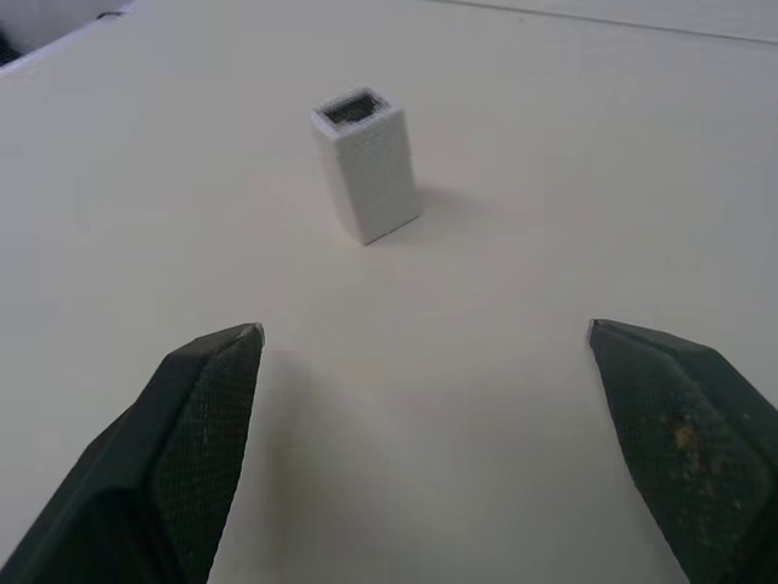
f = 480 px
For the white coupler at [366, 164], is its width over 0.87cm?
Yes.
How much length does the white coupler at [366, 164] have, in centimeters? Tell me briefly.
Looks like 3.7cm.
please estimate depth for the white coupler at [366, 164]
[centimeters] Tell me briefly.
11.6cm, roughly.
